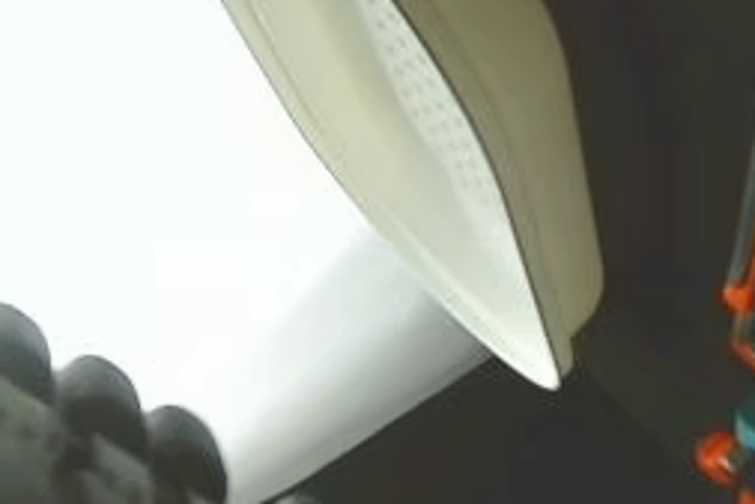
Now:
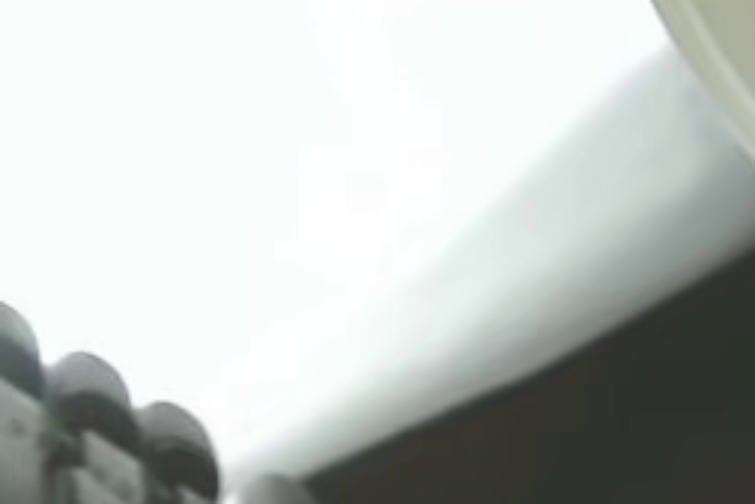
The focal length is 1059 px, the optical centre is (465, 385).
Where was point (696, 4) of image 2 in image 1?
[351, 153]
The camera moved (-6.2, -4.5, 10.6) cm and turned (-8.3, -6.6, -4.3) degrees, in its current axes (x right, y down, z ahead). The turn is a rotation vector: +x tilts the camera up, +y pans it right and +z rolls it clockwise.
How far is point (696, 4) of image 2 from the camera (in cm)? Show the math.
Match in image 1: (351, 153)
Lens distortion: too large to triangulate
Depth by eye ≈ 33.1 cm
